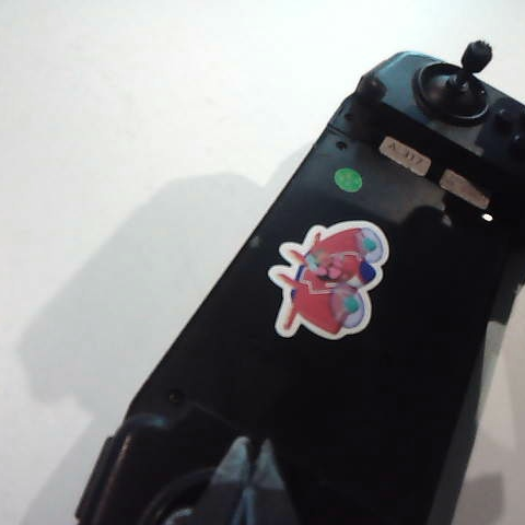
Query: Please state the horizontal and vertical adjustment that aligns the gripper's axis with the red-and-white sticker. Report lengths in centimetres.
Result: right: 1.7; up: 0.2
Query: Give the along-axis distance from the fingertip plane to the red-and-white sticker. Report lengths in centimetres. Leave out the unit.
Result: 6.7
